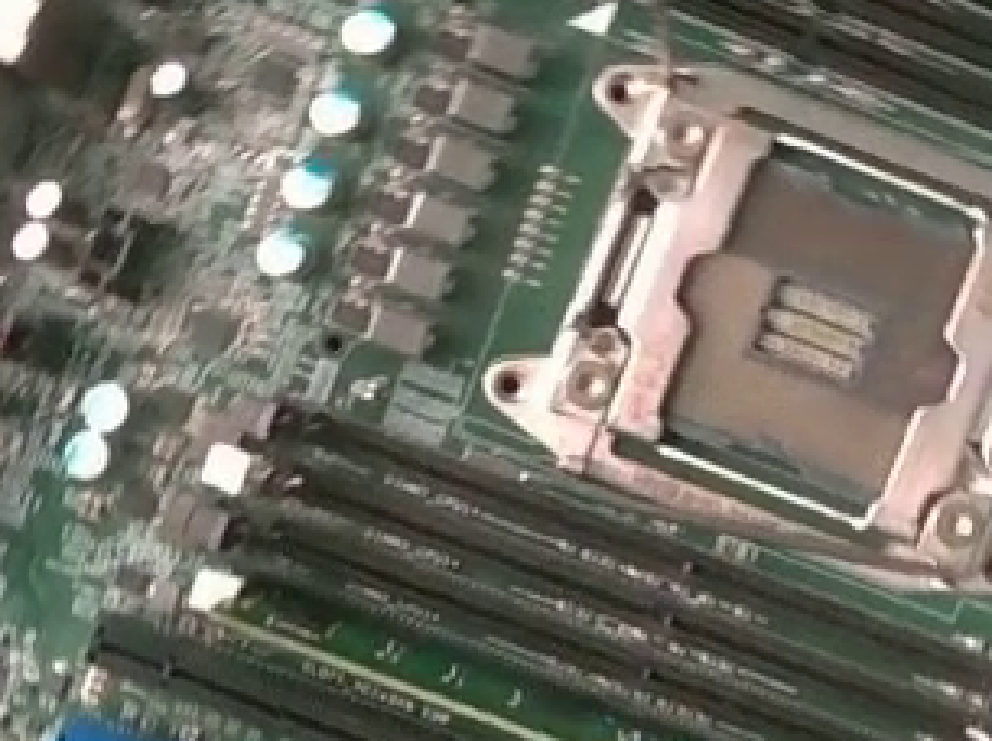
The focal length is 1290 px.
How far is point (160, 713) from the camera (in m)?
0.233
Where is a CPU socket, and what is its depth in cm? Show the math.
Position in the image: (817, 329)
Edges: (739, 530), (884, 130)
Size in pixels = √((884 − 739)² + (530 − 130)²) = 425 px
Physical size ≈ 7.6 cm
Distance from the camera = focal length × physical size ÷ size in pixels = 1290 × 7.6 ÷ 425 = 23.1 cm
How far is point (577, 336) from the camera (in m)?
0.225
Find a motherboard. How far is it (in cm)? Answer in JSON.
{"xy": [665, 274], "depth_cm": 22.4}
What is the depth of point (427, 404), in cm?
23.1
